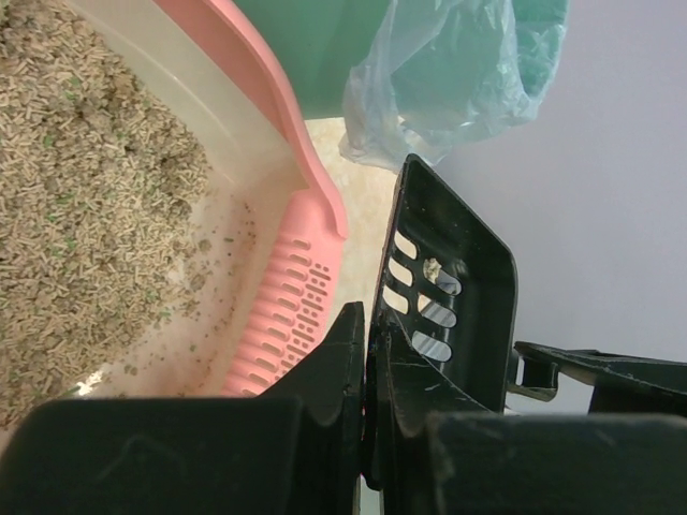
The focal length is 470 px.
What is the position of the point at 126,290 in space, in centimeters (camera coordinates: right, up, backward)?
(-15.5, -2.3, -34.0)

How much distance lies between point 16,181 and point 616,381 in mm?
361

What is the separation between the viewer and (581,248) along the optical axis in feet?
2.307

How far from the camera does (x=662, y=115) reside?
1.931 ft

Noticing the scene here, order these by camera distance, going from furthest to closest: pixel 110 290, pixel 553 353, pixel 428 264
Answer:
pixel 110 290, pixel 553 353, pixel 428 264

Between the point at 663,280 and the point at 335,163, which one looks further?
the point at 663,280

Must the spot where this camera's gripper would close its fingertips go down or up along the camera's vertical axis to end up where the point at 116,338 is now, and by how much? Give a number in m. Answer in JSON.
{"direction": "down", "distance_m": 0.038}

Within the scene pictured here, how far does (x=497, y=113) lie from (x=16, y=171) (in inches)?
11.07

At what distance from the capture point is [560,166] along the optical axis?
0.682 meters

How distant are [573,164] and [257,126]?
0.517 metres

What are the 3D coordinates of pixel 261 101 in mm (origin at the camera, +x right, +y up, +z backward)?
(-55, 106, -317)

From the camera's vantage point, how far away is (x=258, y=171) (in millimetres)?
405

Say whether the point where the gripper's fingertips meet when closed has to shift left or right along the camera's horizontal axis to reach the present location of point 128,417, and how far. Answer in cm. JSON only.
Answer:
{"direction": "left", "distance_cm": 2.3}

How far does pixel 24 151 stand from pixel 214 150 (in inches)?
5.52

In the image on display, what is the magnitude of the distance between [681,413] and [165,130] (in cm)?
38.2

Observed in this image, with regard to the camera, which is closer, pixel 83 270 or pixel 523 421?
pixel 523 421

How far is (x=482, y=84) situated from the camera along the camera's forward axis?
0.795 feet

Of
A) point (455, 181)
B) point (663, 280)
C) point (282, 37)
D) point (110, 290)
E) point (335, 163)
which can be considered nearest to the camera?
point (282, 37)

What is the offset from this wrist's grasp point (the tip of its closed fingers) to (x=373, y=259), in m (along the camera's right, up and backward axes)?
(0.032, 0.017, -0.475)

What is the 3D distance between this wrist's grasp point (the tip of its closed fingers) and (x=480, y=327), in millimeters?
87

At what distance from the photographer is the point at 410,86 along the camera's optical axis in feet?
0.847

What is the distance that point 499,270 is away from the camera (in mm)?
215

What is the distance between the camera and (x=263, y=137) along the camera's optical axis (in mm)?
367

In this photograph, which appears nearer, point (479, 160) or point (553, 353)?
point (553, 353)

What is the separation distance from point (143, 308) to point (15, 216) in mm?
104

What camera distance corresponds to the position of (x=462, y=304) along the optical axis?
0.214m

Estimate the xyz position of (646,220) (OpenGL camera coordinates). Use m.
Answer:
(0.436, 0.053, -0.639)
